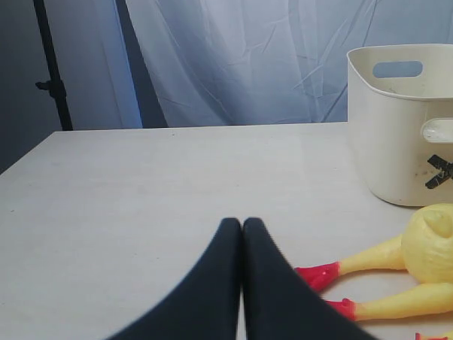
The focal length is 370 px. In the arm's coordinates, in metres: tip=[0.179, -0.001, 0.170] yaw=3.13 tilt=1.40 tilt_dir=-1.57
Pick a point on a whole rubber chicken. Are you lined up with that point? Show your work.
Whole rubber chicken: pixel (438, 248)
Going straight down, the gripper lands: below the image
Error right in the image: about 0.155 m
Error up in the image: about 0.136 m
Image right, in the arm's axes = (cos(yaw), sin(yaw)) = (cos(3.13), sin(3.13)) = (-1.000, 0.012)
Image up, in the arm's axes = (-sin(yaw), cos(yaw)) = (-0.012, -1.000)
Move = error right * image right + error up * image up = 0.155 * (-1.000, 0.012) + 0.136 * (-0.012, -1.000) = (-0.157, -0.134) m
Target = tip + move = (0.179, -0.001) + (-0.157, -0.134) = (0.022, -0.135) m
Distance to move = sqrt((-0.157)^2 + (-0.134)^2) = 0.206 m
Lined up (within 0.02 m)? 0.206 >= 0.02, so no
